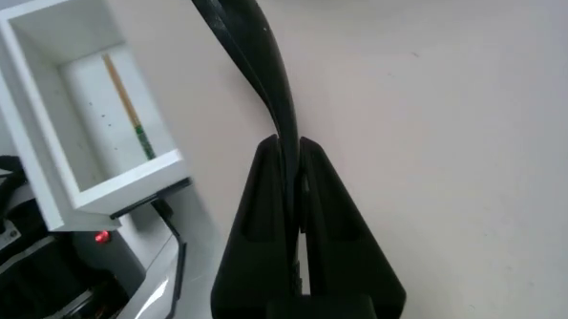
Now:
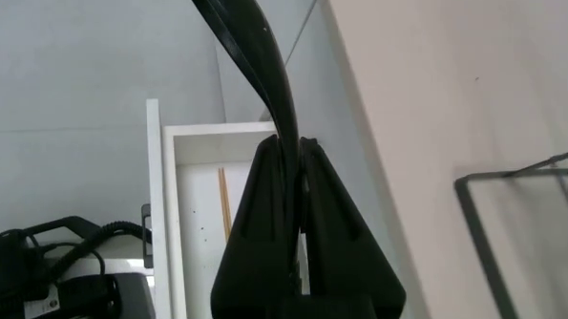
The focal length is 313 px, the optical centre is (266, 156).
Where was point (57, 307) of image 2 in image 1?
[18, 235]
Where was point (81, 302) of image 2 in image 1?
[37, 225]
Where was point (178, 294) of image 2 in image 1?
[55, 158]
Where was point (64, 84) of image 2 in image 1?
out of view
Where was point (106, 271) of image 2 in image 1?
hidden
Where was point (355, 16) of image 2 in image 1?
out of view
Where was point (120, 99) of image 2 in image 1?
hidden
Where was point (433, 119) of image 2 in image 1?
out of view
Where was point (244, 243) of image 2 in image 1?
on the gripper
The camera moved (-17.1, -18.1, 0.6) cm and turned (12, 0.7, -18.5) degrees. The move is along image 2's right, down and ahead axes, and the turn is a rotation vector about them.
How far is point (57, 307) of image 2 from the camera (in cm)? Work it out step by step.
In image 1: (18, 235)
Lens distortion: small
With the camera's turn undone = (18, 235) rotated by (-12, -0.7, 18.5) degrees = (-25, 218)
Disparity in y = 218 − 307 = -89 px
Pixels from centre = 218 − 156 = 62 px
Depth = (focal length × move down − pixels from centre × move ahead) / disparity = (313 × (-18.1) − 62 × 0.6) / (-89) = (-5665.3 − 37.2) / (-89) = -5702.5 / (-89) = 64.1 cm
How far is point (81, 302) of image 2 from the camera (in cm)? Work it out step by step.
In image 1: (37, 225)
Lens distortion: small
With the camera's turn undone = (37, 225) rotated by (-12, -0.7, 18.5) degrees = (-1, 214)
Disparity in y = 214 − 302 = -88 px
Pixels from centre = 214 − 156 = 58 px
Depth = (focal length × move down − pixels from centre × move ahead) / disparity = (313 × (-18.1) − 58 × 0.6) / (-88) = (-5665.3 − 34.8) / (-88) = -5700.1 / (-88) = 64.8 cm
